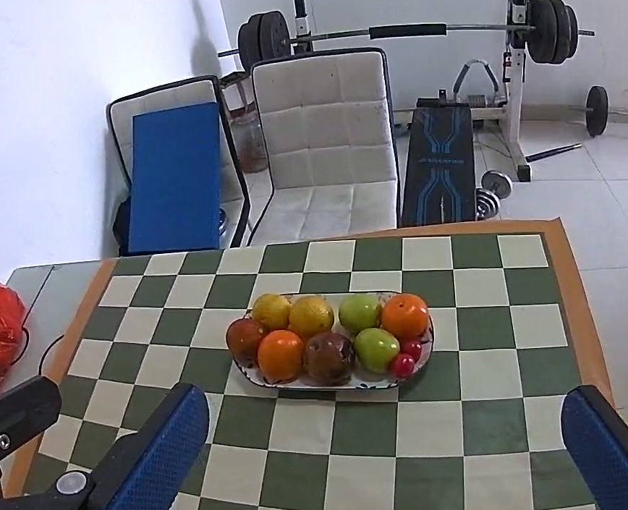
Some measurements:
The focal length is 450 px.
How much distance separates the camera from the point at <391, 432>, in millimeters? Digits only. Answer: 503
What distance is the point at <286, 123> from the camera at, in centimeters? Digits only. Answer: 129.5
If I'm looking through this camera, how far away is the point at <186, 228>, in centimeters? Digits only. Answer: 125.2
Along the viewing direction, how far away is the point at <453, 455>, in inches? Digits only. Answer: 18.2
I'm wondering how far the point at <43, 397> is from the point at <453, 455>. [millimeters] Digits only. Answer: 455
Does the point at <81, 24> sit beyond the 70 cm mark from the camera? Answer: yep
